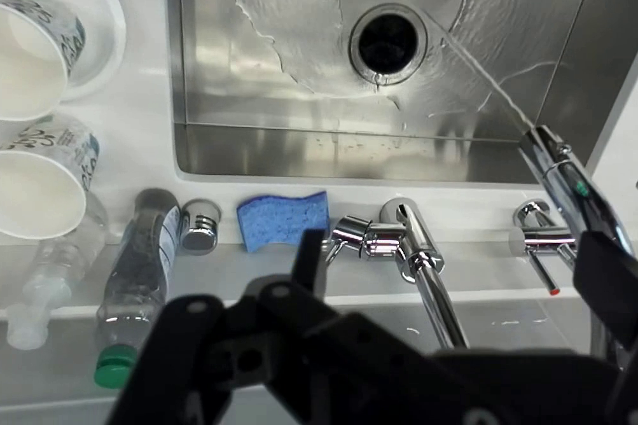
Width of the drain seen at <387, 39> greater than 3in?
yes
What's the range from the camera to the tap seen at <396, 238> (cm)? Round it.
55cm
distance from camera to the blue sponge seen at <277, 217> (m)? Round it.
0.57m
